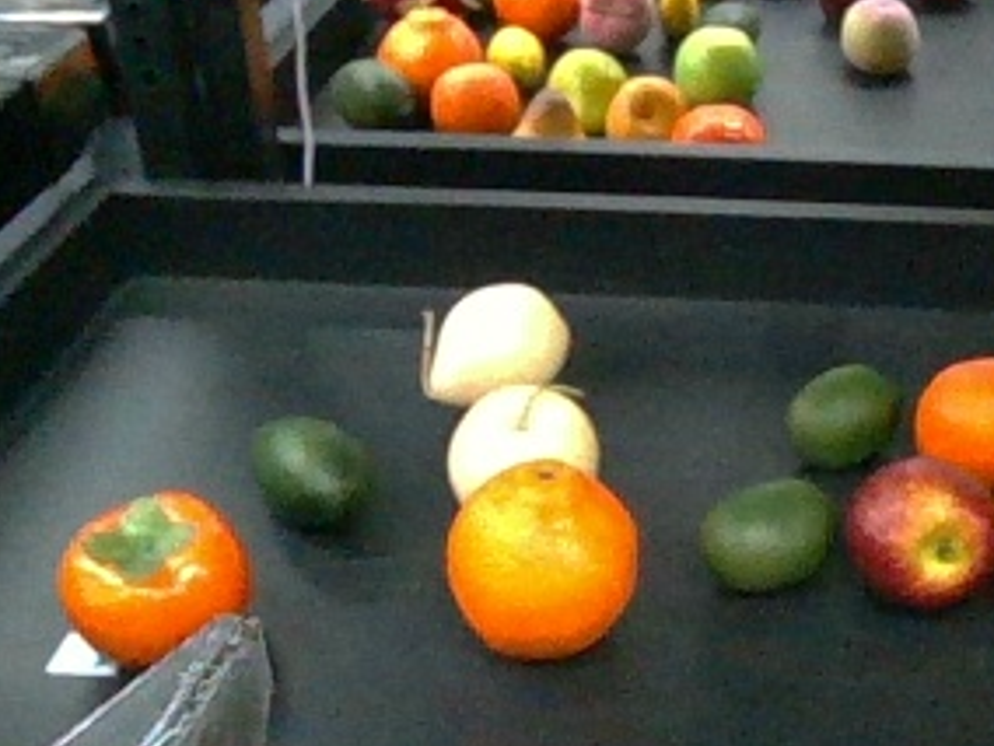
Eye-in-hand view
the apple @ 925,537 grip opening: 8.3 cm
sensor-to-apple @ 925,537 distance: 73.5 cm
